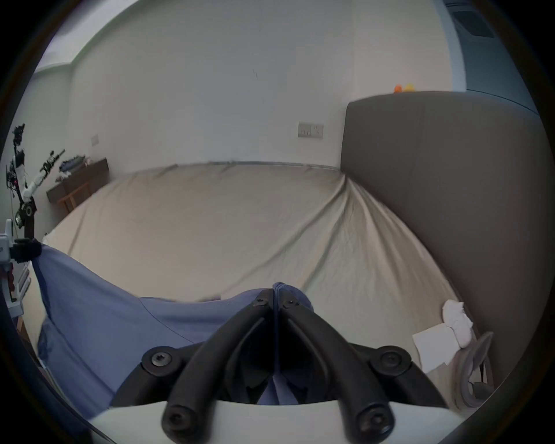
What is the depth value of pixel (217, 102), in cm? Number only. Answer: 89.6
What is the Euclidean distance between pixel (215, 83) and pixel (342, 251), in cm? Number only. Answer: 126.1
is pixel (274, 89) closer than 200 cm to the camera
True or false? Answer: True.
